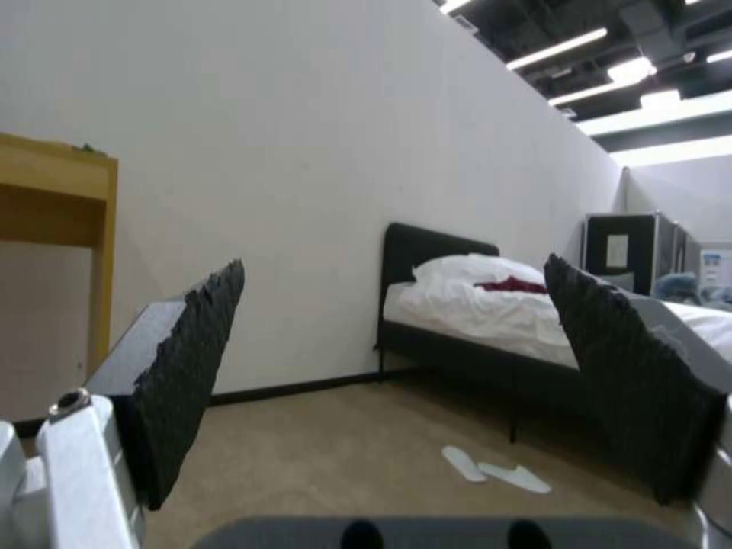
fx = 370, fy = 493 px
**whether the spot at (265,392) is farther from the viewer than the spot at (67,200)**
Yes

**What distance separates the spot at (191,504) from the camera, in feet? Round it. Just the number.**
4

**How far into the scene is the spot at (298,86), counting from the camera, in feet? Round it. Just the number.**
7

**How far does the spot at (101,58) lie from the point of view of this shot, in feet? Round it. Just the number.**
5

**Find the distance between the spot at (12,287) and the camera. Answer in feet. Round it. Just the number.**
5

